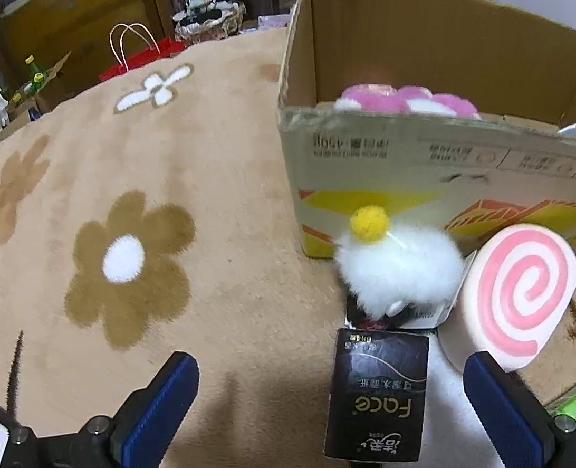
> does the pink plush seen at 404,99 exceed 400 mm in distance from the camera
No
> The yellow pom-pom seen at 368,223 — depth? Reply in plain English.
The camera is 130 mm from the yellow pom-pom seen at 368,223.
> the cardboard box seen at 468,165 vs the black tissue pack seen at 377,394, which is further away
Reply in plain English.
The black tissue pack is the farther one.
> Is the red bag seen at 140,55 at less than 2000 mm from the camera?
Yes
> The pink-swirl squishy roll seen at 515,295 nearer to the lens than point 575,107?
Yes
